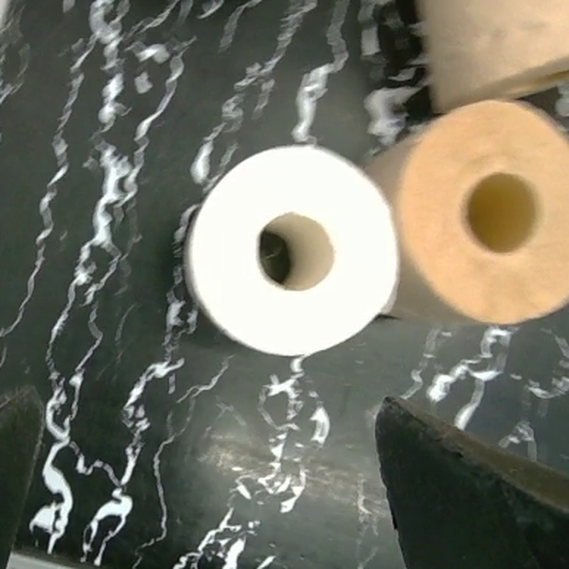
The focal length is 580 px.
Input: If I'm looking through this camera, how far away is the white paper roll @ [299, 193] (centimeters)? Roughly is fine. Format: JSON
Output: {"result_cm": 29}
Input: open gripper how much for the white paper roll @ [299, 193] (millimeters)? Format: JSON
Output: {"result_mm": 105}
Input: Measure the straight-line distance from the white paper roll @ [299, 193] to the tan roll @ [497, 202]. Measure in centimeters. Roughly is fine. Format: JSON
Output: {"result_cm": 11}
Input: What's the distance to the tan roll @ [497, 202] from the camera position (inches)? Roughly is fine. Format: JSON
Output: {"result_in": 12}
